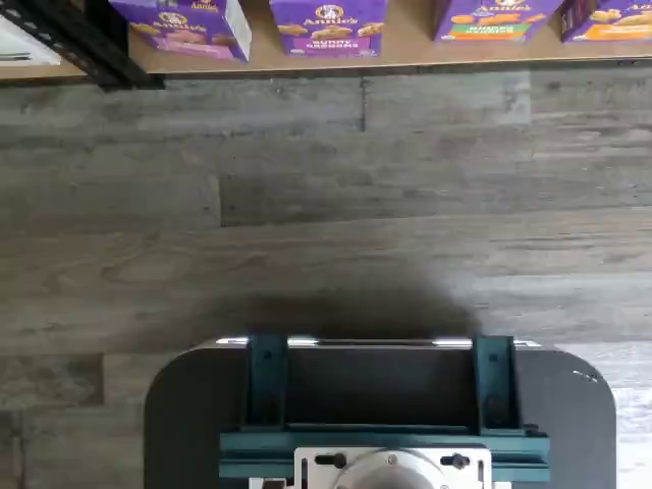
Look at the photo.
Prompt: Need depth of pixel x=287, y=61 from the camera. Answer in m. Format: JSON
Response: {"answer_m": 0.921}

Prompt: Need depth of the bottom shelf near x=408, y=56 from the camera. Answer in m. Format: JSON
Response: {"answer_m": 0.917}

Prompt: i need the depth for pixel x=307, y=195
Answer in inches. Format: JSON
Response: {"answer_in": 38.9}

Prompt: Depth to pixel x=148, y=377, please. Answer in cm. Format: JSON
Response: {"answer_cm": 99.0}

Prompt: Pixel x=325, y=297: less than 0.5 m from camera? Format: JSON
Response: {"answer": false}

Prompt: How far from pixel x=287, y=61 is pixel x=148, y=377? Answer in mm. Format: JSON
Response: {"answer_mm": 541}

